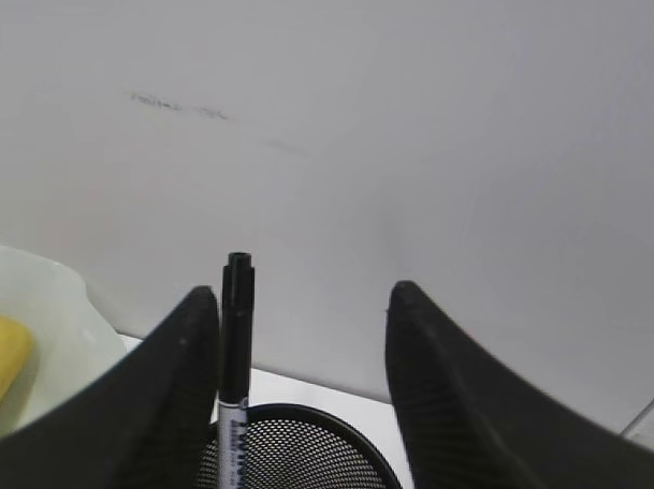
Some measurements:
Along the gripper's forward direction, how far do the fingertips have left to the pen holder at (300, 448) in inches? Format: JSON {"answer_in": 1.9}
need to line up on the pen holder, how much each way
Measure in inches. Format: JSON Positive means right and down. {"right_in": -0.1, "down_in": 3.8}
